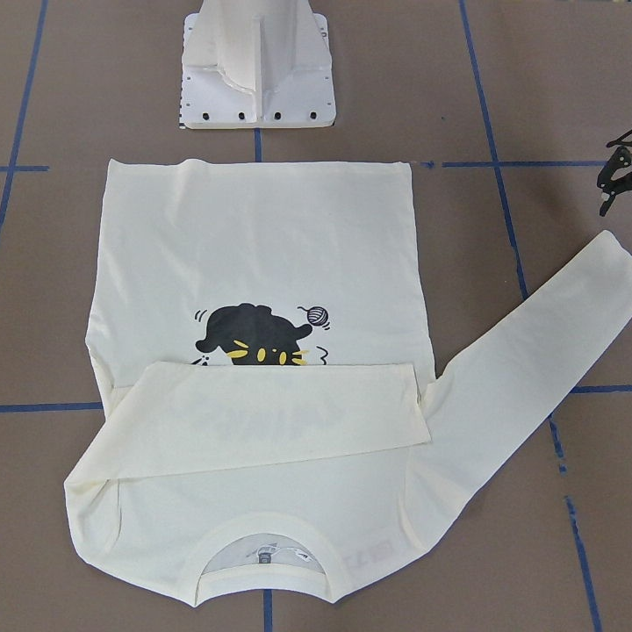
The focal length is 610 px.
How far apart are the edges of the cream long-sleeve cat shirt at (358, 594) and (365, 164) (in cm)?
64.7
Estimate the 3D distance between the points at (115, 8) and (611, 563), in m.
1.22
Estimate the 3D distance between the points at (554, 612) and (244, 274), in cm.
60.3
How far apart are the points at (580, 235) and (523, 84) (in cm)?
32.6
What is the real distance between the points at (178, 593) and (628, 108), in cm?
107.8
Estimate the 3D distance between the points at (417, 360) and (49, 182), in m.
0.64
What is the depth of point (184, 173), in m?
0.97
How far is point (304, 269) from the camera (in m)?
0.92
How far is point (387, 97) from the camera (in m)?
1.07
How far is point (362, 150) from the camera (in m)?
1.02
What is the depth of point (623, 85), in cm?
112.0
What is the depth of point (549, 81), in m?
1.12
